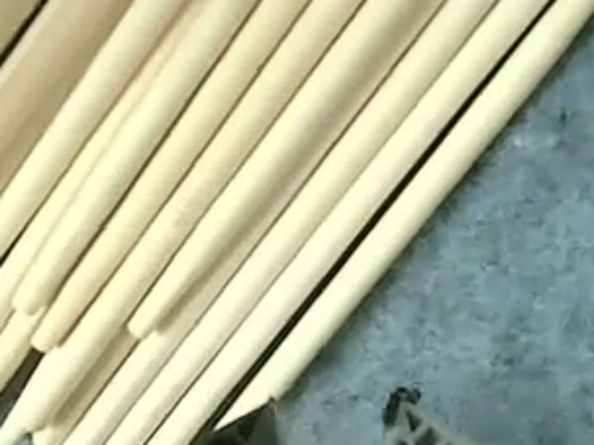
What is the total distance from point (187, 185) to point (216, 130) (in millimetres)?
11

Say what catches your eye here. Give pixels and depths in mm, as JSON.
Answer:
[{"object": "chopsticks", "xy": [189, 114], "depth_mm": 137}]

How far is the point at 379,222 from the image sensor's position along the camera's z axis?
0.140 meters

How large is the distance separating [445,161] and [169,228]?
4.6 cm

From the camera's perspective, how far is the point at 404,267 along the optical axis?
0.143 meters

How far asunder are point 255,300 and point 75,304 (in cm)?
3.1

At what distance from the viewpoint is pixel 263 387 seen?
0.151m

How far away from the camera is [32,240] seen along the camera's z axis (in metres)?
0.150

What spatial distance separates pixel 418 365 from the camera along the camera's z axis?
147 millimetres

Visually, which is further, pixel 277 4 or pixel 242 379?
pixel 242 379

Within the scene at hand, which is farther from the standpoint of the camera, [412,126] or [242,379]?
[242,379]

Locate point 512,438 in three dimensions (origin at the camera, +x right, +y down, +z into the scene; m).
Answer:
(0.037, 0.037, 0.148)

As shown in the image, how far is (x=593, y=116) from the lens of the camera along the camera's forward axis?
134 mm

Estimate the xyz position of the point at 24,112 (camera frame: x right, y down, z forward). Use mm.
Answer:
(-43, -17, 142)

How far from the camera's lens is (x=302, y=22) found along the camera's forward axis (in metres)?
0.131

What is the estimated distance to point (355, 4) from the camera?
0.425 feet

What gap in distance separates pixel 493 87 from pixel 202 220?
5.0cm
